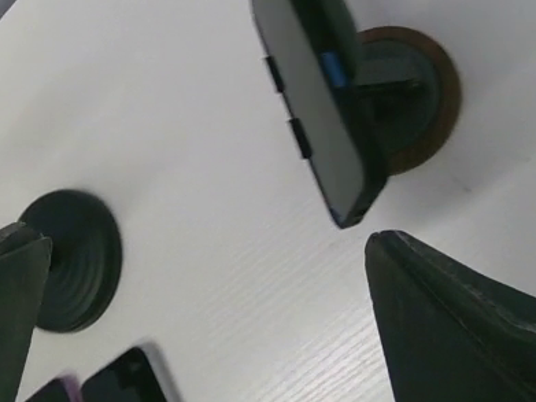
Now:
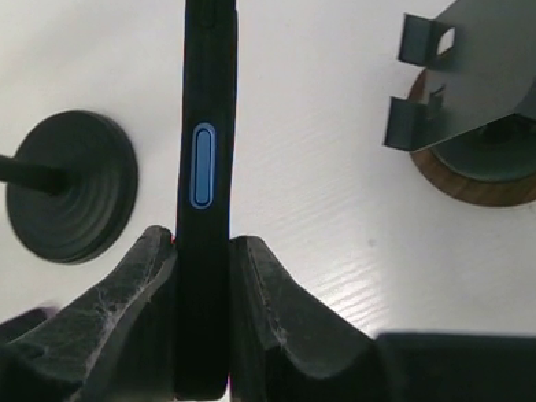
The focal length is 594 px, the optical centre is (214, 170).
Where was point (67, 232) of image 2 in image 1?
[68, 301]
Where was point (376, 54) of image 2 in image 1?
hidden
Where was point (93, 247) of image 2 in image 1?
[92, 311]
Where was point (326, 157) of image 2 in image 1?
[278, 181]
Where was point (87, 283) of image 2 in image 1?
[93, 345]
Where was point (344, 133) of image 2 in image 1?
[289, 157]
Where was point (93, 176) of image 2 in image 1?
[80, 246]
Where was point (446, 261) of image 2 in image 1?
hidden
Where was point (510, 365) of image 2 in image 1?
on the gripper
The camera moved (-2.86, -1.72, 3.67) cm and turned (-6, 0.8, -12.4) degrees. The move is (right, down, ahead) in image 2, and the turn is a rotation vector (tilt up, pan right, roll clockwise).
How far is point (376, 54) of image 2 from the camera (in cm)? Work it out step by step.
Same point in image 1: hidden, so can't triangulate
Depth ≈ 35.2 cm
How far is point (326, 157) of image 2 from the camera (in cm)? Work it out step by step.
Same point in image 1: (278, 181)
Lens distortion: small
Corrected for the turn = (278, 181) rotated by (6, -0.8, 12.4) degrees = (273, 132)
Shift in x = 273 - 326 = -53 px
Pixels from centre = 273 - 214 = 59 px
Depth = (focal length * move right - pixels from centre * move ahead) / shift = (594 * (-2.86) - 59 * 3.67) / (-53) = (-1698.84 - 216.53) / (-53) = -1915.37 / (-53) = 36.1 cm
